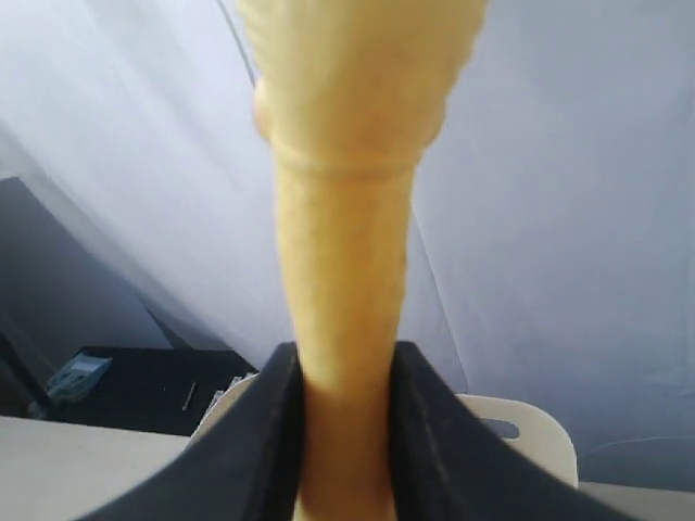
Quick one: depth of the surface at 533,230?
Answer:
I'd estimate 534mm.
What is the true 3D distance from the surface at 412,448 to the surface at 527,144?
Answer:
Roughly 442mm in a straight line.
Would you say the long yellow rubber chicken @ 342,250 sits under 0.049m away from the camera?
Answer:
No.
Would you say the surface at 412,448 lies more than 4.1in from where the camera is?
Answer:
No.
